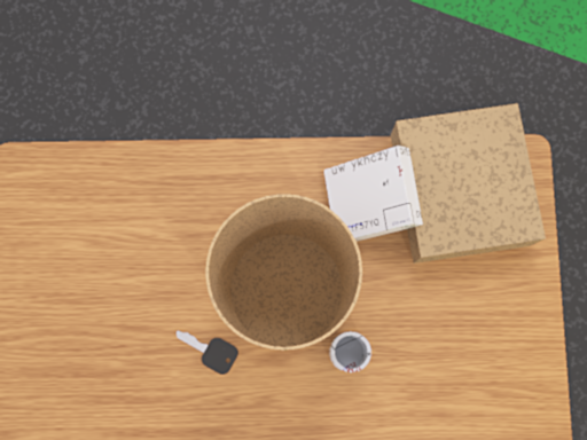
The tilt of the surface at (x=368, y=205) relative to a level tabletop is 39 deg.
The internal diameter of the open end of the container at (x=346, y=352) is 2.7 cm.
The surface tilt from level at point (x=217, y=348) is 0 deg.
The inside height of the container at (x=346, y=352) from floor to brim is 3.3 cm.
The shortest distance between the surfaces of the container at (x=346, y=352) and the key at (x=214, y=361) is 7.9 cm.
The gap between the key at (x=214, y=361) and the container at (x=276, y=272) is 1.5 cm.
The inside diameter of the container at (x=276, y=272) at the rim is 10.3 cm.
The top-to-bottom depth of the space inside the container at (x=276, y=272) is 15.4 cm.
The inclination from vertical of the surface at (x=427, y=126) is 90 deg.
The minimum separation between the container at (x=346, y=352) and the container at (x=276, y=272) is 0.8 cm.
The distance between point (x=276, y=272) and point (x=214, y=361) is 9.4 cm.
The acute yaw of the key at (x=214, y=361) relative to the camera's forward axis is 60 deg.
